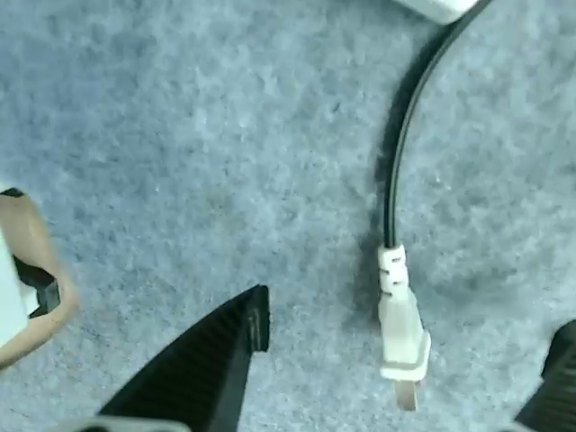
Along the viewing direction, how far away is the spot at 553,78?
The spot at 553,78 sits about 10.9 cm away.
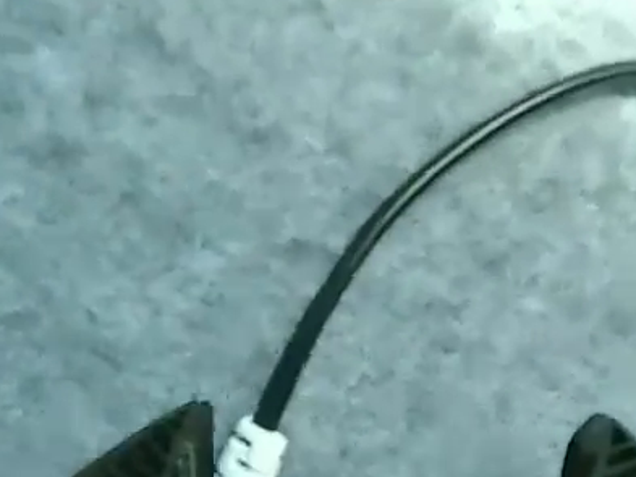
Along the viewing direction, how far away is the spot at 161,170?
The spot at 161,170 sits about 12.0 cm away.
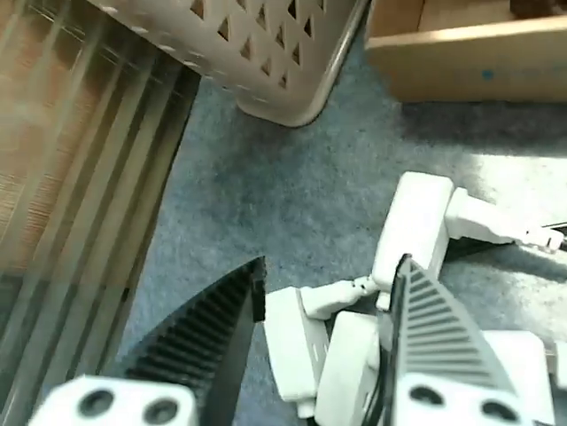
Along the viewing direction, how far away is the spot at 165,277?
The spot at 165,277 sits about 27.2 cm away.
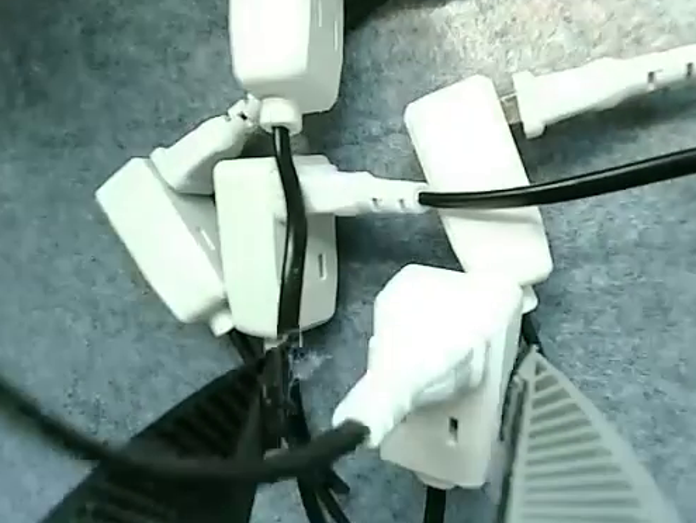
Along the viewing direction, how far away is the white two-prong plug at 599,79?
The white two-prong plug at 599,79 sits about 14.6 cm away.
